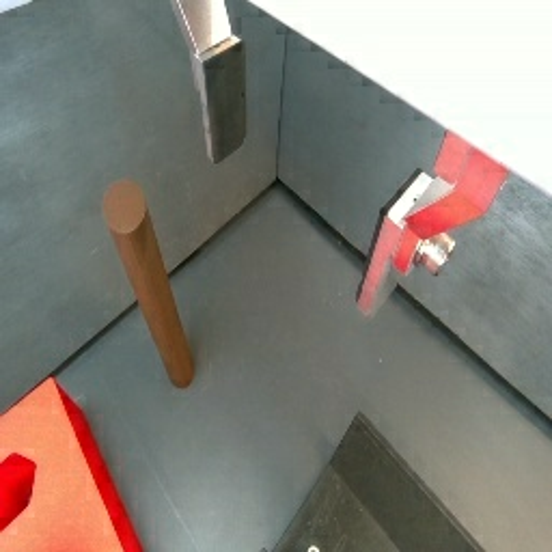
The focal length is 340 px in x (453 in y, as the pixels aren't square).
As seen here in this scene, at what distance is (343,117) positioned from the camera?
14.45 inches

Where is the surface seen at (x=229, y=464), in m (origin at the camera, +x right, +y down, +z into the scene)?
(-0.032, 0.111, 0.267)

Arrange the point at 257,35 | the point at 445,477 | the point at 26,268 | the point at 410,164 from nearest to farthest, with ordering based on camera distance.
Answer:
the point at 445,477 → the point at 26,268 → the point at 410,164 → the point at 257,35

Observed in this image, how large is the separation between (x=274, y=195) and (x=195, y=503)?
26.3 centimetres

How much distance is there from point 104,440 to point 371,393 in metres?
0.23

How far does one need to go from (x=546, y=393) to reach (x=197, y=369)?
0.29 m

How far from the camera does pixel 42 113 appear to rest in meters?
0.28

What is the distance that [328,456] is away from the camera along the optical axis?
0.27 meters

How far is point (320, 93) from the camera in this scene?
38.1 centimetres

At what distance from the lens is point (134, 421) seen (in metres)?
0.28

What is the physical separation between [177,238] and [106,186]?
0.246 feet

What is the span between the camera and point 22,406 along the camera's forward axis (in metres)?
0.24

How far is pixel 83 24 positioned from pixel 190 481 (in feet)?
1.01

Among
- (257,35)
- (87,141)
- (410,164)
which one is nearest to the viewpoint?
(87,141)

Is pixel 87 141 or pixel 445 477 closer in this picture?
pixel 445 477

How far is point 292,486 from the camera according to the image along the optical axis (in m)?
0.26

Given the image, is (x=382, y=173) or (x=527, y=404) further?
(x=382, y=173)

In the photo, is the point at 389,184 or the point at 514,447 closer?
the point at 514,447

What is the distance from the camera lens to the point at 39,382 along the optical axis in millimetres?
291

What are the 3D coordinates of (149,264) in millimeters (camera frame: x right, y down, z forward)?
(-71, -6, 201)

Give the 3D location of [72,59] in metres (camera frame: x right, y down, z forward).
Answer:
(-0.174, -0.145, 0.294)

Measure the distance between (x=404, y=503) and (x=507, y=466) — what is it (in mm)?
102

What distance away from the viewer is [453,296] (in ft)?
1.02
